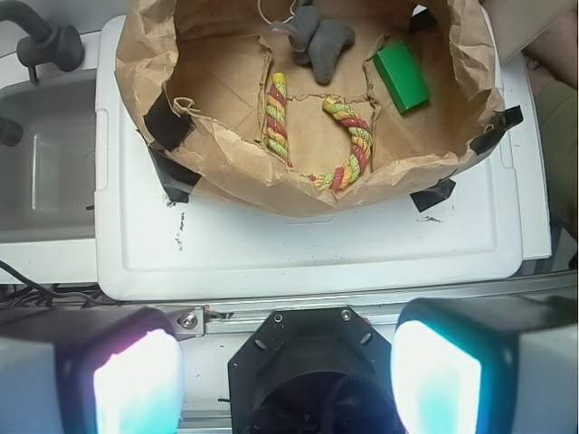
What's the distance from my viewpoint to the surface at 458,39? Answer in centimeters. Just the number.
19.1
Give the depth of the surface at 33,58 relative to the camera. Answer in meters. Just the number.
0.292
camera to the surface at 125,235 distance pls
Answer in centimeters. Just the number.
28.7
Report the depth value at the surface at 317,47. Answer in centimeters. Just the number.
26.2
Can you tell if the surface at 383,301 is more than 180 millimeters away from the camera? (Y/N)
Y
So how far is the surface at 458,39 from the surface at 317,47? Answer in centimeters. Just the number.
11.7
